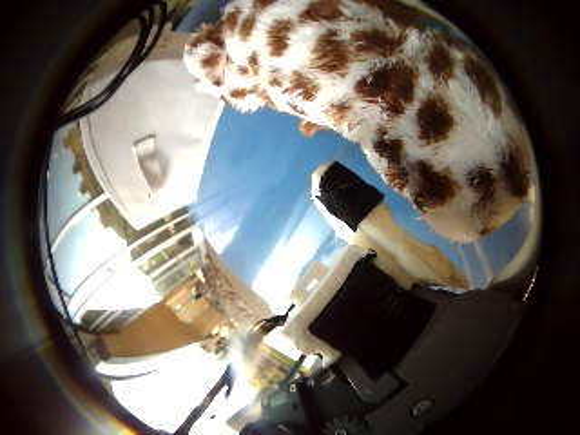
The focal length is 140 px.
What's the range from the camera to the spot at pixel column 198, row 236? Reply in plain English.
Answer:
Close to 272.7 cm.
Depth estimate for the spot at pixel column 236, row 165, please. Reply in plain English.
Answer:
Estimated at 16.2 cm.
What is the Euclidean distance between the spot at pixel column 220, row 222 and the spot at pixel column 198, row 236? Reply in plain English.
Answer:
Just about 312.9 cm.
